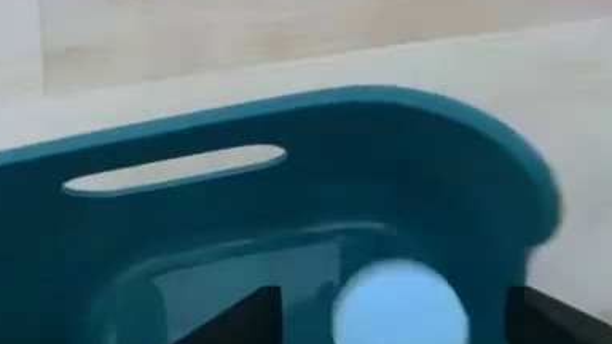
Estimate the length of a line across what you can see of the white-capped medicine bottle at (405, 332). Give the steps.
True size ≈ 2.6 cm
Edges: (332, 332), (469, 332)
Size in the image = 469 − 332 = 137 px
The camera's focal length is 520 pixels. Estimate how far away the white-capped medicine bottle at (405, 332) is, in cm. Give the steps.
Distance = focal length × true size / size in the image = 520 × 2.6 / 137 = 9.9 cm
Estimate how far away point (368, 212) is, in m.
0.153
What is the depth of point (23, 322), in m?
0.138
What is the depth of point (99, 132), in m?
0.090
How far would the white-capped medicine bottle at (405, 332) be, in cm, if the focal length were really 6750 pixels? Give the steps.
Distance = focal length × true size / size in the image = 6750 × 2.6 / 137 = 128.1 cm
